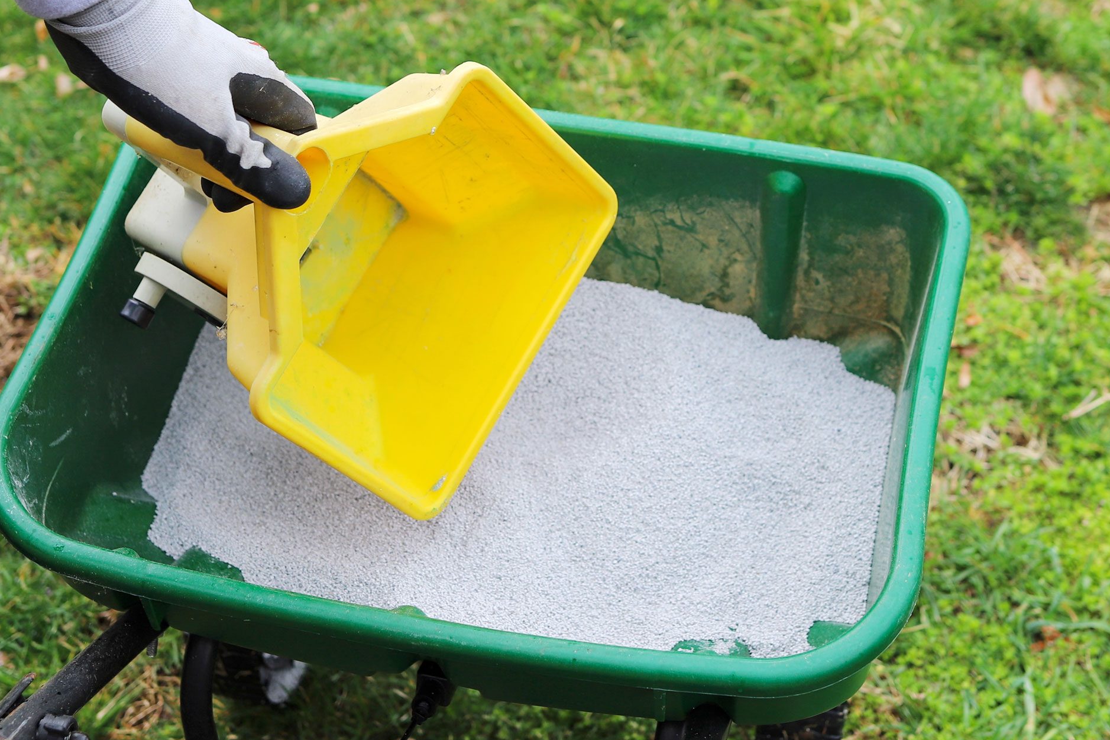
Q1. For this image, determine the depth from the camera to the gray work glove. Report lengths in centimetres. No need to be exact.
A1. The depth at the gray work glove is 78 cm.

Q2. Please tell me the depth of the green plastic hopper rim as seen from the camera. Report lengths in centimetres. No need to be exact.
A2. The photo places the green plastic hopper rim at a depth of 77 cm.

